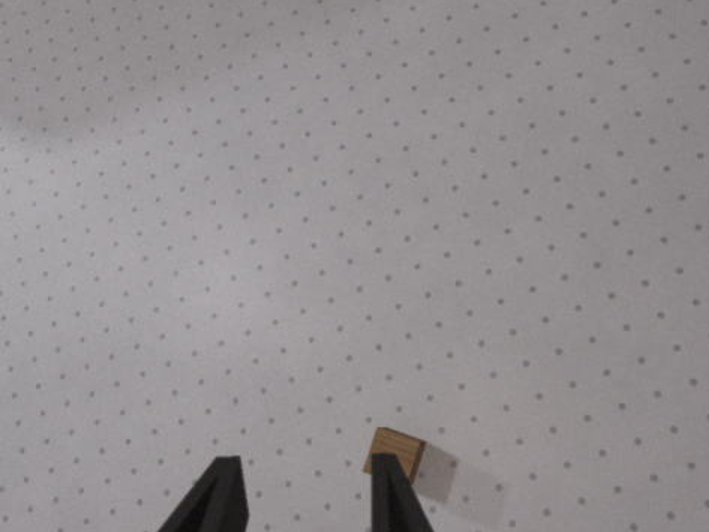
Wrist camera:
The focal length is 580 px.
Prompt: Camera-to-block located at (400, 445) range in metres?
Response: 0.283

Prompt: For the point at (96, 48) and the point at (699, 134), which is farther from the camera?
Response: point at (96, 48)

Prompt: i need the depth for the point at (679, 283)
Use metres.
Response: 0.290

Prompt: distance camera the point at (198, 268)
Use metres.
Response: 0.369

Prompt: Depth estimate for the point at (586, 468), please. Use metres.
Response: 0.279

